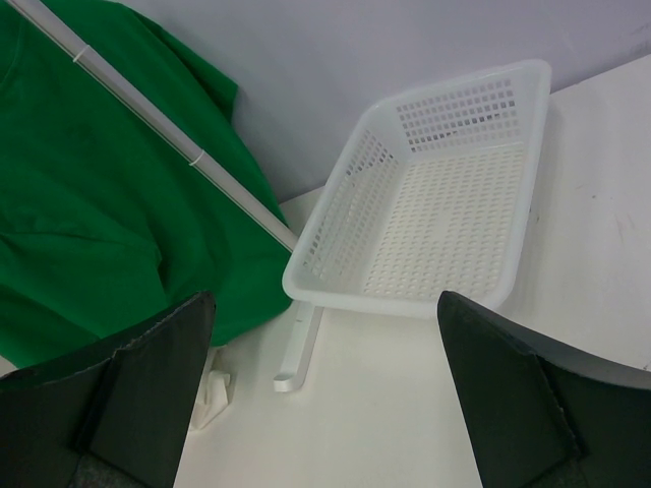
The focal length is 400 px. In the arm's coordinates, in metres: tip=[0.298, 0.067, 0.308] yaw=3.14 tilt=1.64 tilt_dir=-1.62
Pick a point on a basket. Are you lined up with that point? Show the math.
Basket: at (419, 216)
Where the gripper would land, going straight down: (516, 483)
Gap right in the picture ≈ -0.021 m
Gap up in the picture ≈ 0.334 m
Picture right, in the arm's axes = (cos(yaw), sin(yaw)) = (cos(3.14), sin(3.14)) = (-1.000, 0.002)
Picture up, in the arm's axes = (-sin(yaw), cos(yaw)) = (-0.002, -1.000)
Move = gap right × picture right + gap up × picture up = -0.021 × (-1.000, 0.002) + 0.334 × (-0.002, -1.000) = (0.020, -0.334) m
Goal = tip + move = (0.298, 0.067) + (0.020, -0.334) = (0.318, -0.267) m
Length of the move = √(0.020² + (-0.334)²) = 0.335 m
Lined up (within 0.02 m)? 0.335 ≥ 0.02, so no
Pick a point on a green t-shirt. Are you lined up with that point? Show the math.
Green t-shirt: at (116, 231)
Where the gripper would land, going straight down: (516, 483)
Gap right in the picture ≈ -0.263 m
Gap up in the picture ≈ 0.206 m
Picture right, in the arm's axes = (cos(yaw), sin(yaw)) = (cos(3.14), sin(3.14)) = (-1.000, 0.002)
Picture up, in the arm's axes = (-sin(yaw), cos(yaw)) = (-0.002, -1.000)
Move = gap right × picture right + gap up × picture up = -0.263 × (-1.000, 0.002) + 0.206 × (-0.002, -1.000) = (0.263, -0.207) m
Goal = tip + move = (0.298, 0.067) + (0.263, -0.207) = (0.561, -0.140) m
Length of the move = √(0.263² + (-0.207)²) = 0.335 m
Lined up (within 0.02 m)? 0.335 ≥ 0.02, so no
